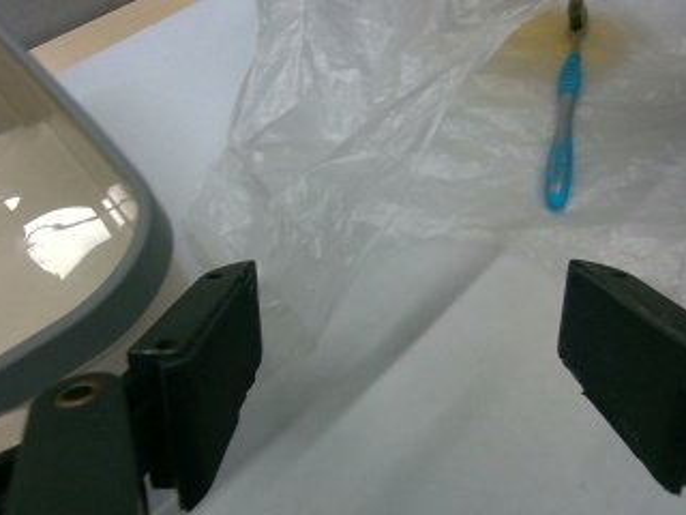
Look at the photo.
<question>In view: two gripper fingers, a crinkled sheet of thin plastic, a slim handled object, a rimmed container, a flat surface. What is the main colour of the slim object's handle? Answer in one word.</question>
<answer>Blue</answer>
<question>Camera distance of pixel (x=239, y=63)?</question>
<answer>33.1 cm</answer>
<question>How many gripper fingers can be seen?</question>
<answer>Two gripper fingers</answer>
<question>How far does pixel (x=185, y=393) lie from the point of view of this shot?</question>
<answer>6.8 cm</answer>
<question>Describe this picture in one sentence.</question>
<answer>Two black gripper fingers are over a white surface with a thin, see-through plastic sheet or bag, a slim blue and grey object lying on the plastic, and a grey-rimmed container at the left.</answer>
